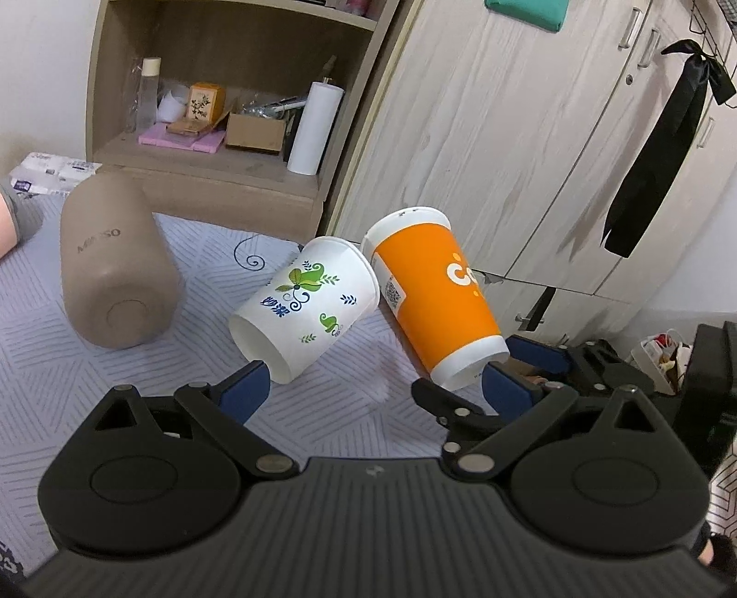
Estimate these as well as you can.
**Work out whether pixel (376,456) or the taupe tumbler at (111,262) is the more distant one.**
Pixel (376,456), it's more distant.

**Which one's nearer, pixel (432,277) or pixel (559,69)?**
That's pixel (432,277).

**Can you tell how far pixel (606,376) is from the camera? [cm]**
The camera is 18.0 centimeters from pixel (606,376).

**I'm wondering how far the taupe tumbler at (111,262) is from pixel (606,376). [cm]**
Approximately 29.8 centimeters.

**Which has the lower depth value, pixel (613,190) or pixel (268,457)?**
Pixel (268,457) is closer to the camera.

